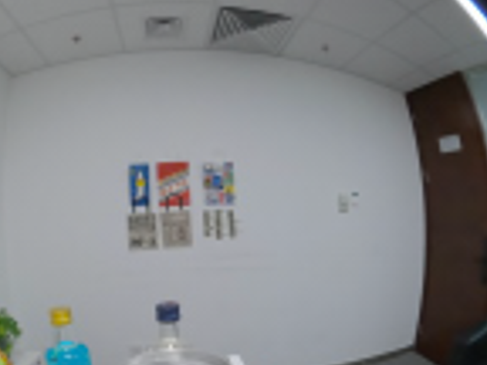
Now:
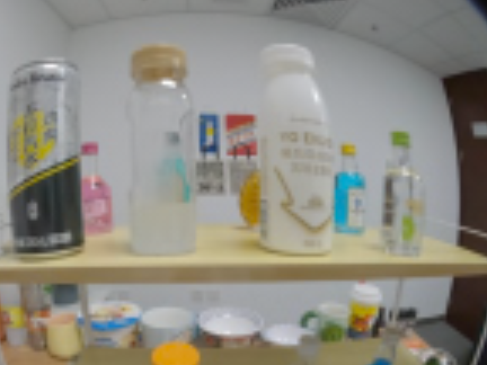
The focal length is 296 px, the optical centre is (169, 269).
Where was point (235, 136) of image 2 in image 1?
[166, 186]
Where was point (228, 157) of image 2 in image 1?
[160, 208]
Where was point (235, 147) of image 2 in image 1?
[167, 197]
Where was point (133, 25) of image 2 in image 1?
[70, 70]
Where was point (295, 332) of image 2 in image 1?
out of view
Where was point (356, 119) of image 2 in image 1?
[304, 155]
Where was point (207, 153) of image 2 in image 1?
[138, 207]
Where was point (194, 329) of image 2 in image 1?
out of view
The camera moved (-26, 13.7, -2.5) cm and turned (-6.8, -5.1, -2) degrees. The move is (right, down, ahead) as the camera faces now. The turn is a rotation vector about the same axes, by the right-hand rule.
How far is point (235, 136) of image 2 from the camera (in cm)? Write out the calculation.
Match in image 1: (166, 186)
Lens distortion: too large to triangulate
Depth by eye ≈ 180.2 cm
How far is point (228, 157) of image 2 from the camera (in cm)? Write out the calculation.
Match in image 1: (160, 208)
Lens distortion: too large to triangulate
Depth by eye ≈ 184.4 cm
